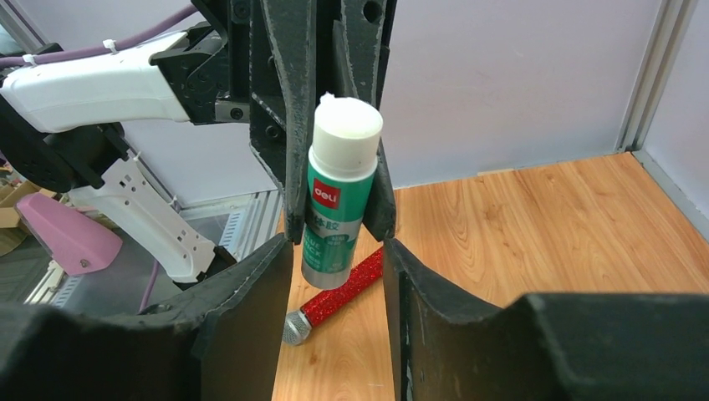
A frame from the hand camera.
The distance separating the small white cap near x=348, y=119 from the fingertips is 7 centimetres.
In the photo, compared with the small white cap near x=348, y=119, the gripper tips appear lower.
